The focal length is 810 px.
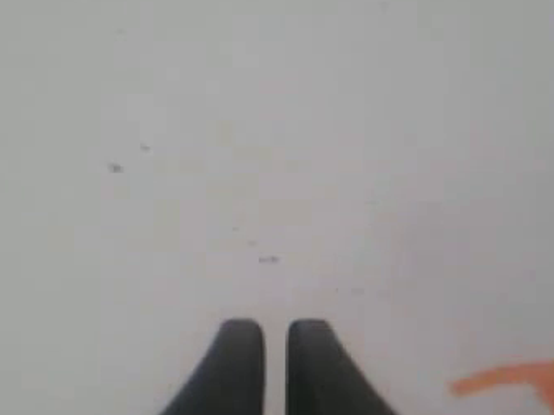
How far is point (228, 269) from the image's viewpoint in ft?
2.053

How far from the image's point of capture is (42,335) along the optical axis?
61.3 centimetres

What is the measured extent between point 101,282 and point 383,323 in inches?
8.71

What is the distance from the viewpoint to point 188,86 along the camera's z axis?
2.018 feet

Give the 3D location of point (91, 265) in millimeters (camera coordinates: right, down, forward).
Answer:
(-140, 44, 614)

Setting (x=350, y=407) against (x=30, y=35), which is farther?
(x=30, y=35)

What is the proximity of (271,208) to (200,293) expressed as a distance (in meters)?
0.085

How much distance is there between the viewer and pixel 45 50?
601mm

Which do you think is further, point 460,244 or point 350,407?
point 460,244

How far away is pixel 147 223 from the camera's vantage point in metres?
0.617

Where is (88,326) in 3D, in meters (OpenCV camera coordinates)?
(-0.142, 0.090, 0.616)

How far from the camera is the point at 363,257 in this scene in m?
0.638

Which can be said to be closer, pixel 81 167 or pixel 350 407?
pixel 350 407

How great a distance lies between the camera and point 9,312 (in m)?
0.609

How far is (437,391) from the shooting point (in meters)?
0.653

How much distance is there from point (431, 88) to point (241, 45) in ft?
0.501

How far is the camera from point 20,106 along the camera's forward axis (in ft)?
1.973

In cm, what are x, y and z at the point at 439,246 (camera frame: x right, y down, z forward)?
(12.9, 3.1, 64.4)

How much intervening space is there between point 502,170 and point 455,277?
9.3 cm

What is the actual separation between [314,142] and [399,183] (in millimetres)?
76

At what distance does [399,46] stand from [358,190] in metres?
0.117
